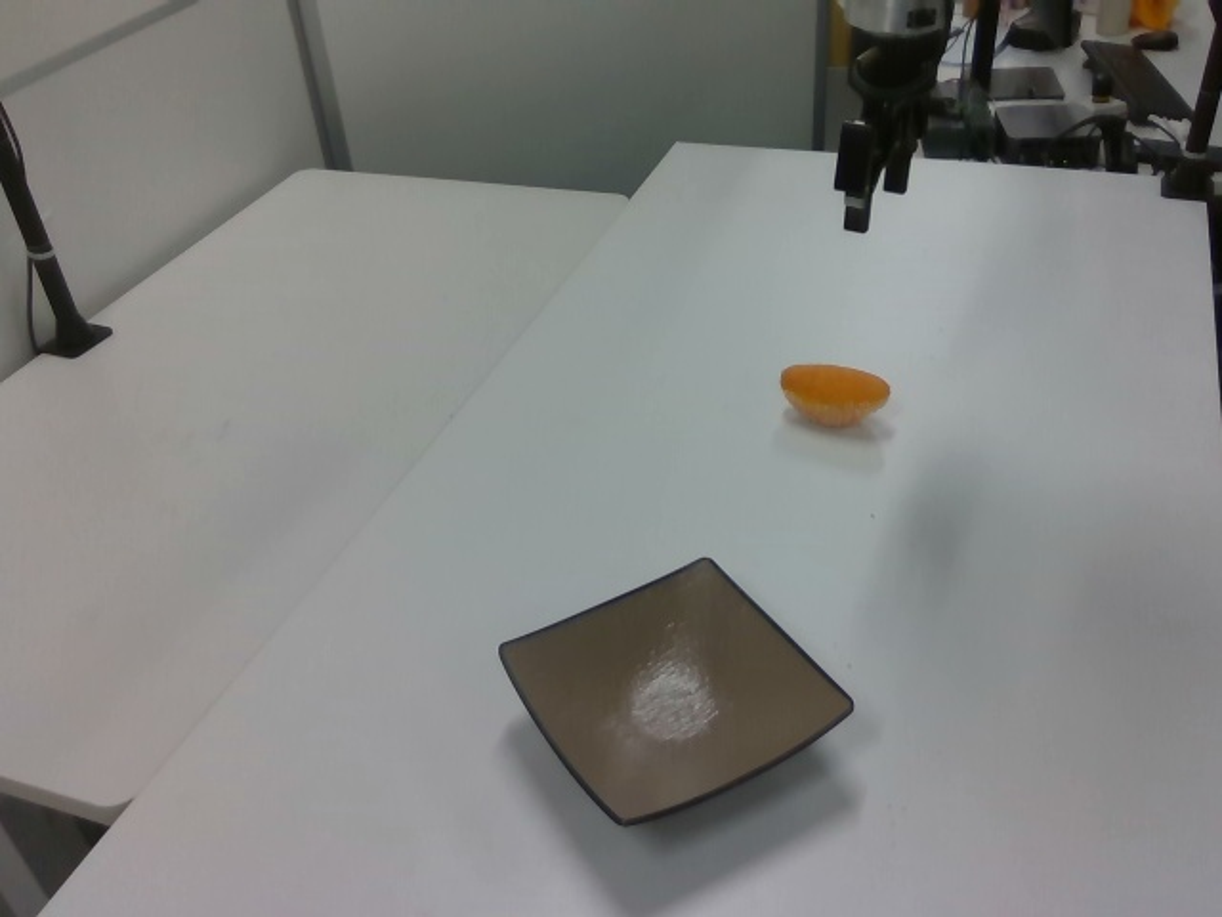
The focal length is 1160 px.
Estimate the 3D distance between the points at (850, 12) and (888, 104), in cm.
8.0
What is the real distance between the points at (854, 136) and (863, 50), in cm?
6.9
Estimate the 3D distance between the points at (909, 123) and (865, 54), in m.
0.087
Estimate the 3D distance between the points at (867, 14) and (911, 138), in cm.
14.4
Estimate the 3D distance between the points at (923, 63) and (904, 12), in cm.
5.2
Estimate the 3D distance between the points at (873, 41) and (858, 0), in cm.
4.7
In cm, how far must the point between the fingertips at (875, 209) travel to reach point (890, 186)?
4.4
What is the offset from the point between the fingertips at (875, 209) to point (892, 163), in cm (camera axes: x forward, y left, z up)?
1.4, -1.9, 4.6
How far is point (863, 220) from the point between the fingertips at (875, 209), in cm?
5.2
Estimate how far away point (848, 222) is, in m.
1.028
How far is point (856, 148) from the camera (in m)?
0.972
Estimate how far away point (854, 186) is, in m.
0.989
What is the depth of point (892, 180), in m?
1.093
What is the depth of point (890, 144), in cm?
99.6
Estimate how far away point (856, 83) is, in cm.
98.0
